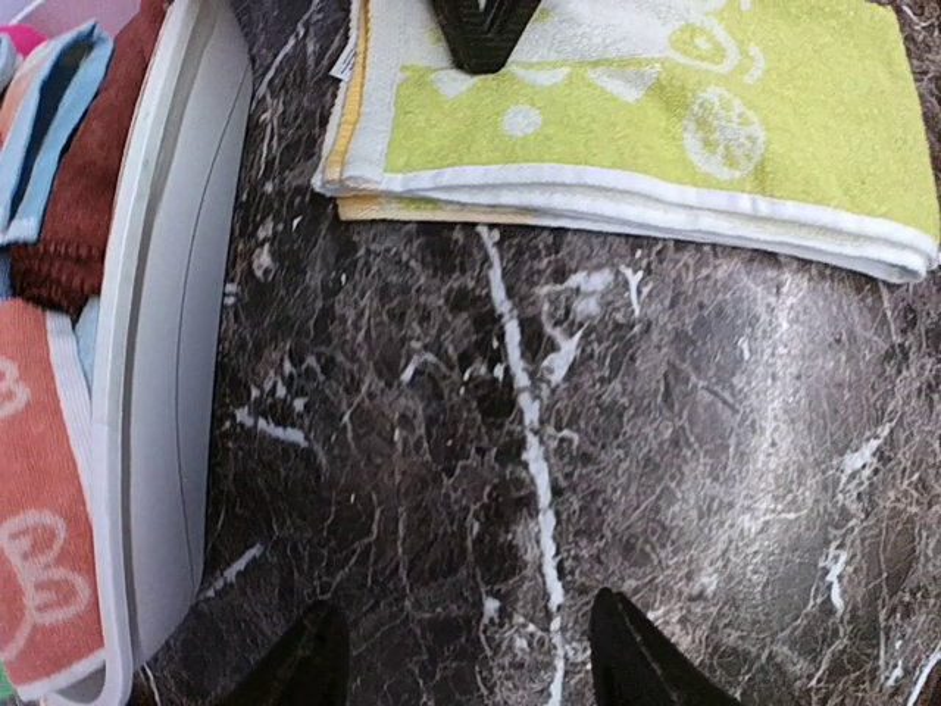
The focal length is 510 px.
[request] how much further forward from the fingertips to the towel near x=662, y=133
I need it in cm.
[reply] Close to 10.9 cm.
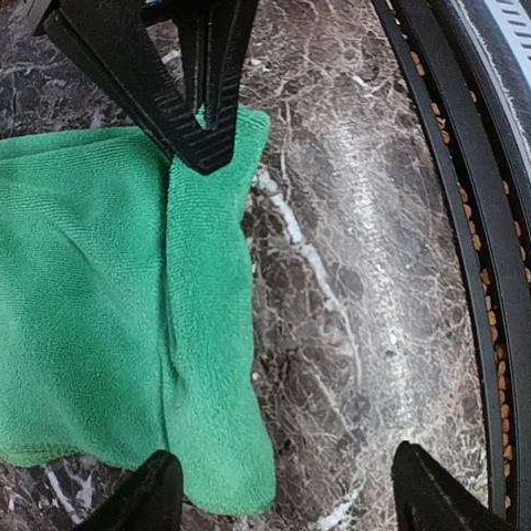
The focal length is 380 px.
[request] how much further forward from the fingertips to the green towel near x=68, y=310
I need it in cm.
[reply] Close to 6.2 cm.
